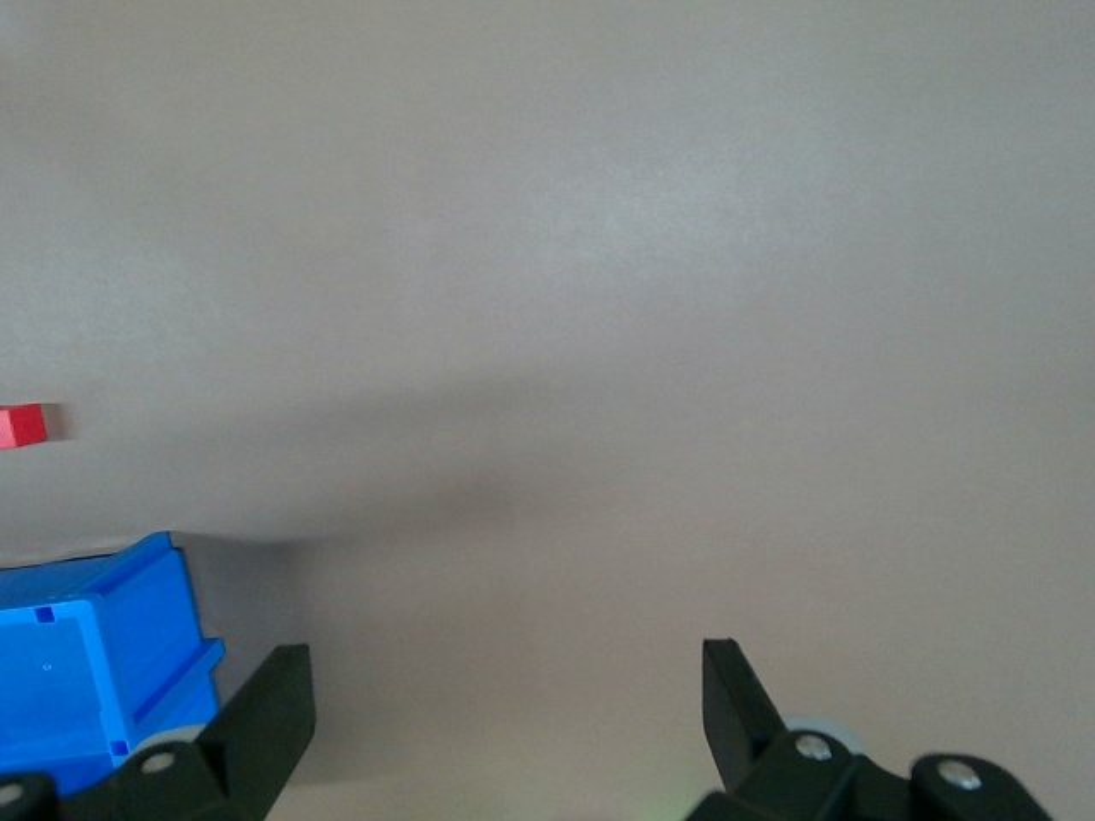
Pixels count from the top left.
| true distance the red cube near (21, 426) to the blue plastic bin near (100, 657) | 24.1 centimeters |
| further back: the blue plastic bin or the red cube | the red cube |
